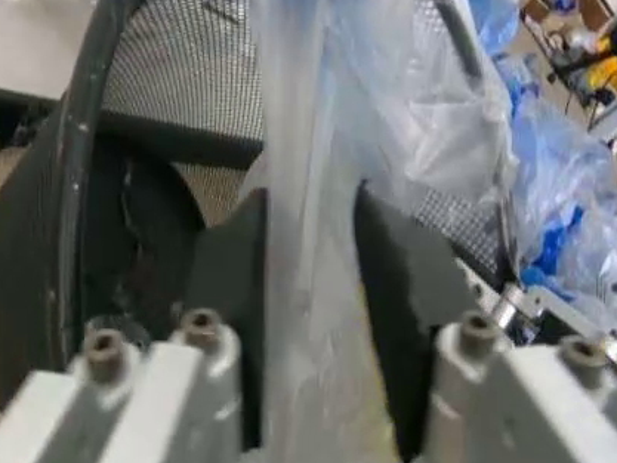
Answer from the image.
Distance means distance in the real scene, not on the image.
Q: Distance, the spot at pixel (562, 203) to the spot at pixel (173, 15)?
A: 88.0 cm
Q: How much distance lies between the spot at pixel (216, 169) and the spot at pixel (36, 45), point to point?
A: 30.1 cm
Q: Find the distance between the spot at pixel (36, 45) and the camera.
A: 45.5 cm
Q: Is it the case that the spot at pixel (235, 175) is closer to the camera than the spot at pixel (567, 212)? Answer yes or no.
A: yes
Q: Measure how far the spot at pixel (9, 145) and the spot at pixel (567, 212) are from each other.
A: 100.3 cm
